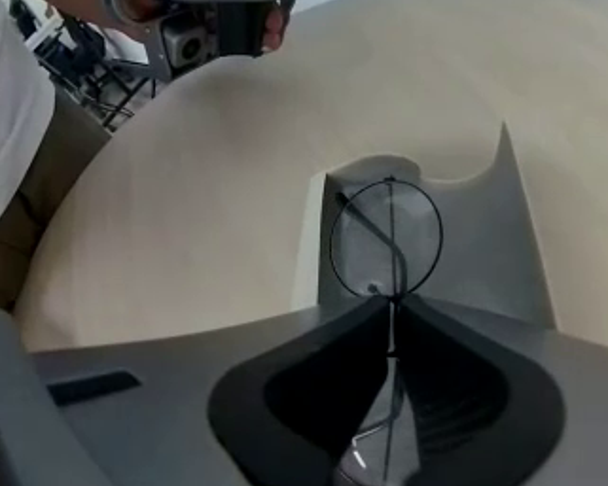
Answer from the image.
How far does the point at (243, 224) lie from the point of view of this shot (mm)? Around 197 mm.
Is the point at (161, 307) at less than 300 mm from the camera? yes
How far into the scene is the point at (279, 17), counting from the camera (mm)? 170 mm.
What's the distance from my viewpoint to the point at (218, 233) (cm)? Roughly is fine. Estimated at 20 cm.
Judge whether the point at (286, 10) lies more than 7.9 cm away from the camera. yes
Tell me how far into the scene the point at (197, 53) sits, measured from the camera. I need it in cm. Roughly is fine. It's about 20 cm away.
